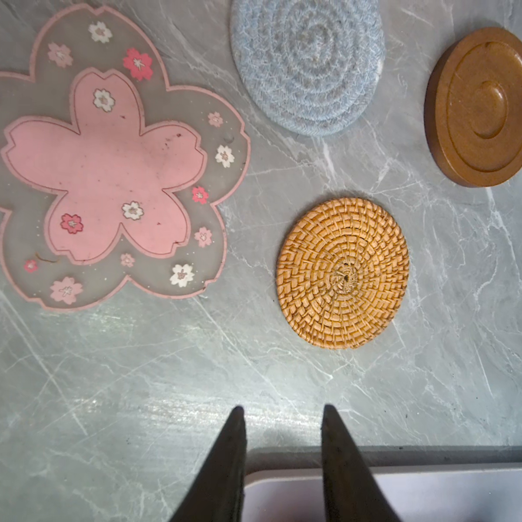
To tow the rattan coaster located at (342, 263) closer to the centre of the photo, which side of it should the rope be tied to, left or right?
Answer:
Left
Suppose the picture is shown in a mirror. Does the rattan coaster located at (342, 263) then appear on the left?
Answer:
Yes
